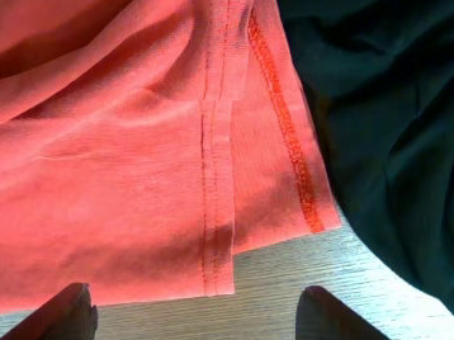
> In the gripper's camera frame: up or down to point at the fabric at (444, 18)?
Up.
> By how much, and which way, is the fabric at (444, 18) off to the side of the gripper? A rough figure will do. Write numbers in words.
Right by four inches.
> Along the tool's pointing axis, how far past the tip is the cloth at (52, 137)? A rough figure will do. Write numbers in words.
Four inches.
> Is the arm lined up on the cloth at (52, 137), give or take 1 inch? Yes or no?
No.
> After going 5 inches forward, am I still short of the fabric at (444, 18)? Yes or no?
No.
